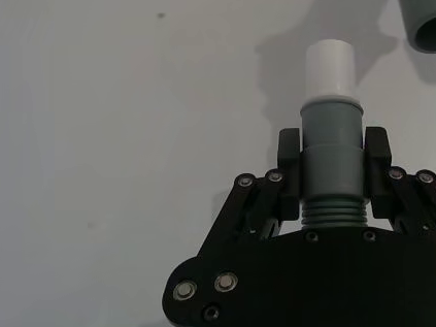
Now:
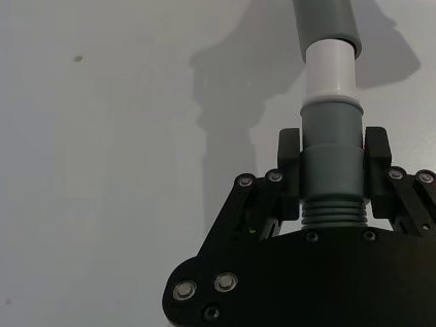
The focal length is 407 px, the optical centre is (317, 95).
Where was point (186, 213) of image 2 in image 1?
hidden
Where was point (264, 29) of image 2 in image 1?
[333, 17]
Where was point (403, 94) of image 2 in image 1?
out of view
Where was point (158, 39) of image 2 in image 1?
[230, 21]
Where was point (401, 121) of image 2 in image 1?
out of view
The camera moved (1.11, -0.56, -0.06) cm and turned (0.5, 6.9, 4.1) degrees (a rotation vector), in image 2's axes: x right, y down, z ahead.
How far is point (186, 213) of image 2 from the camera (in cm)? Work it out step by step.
Same point in image 1: hidden, so can't triangulate
Estimated depth: about 22.7 cm
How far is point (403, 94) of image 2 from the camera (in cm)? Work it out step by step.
Same point in image 1: out of view, so can't triangulate
Estimated depth: about 28.2 cm
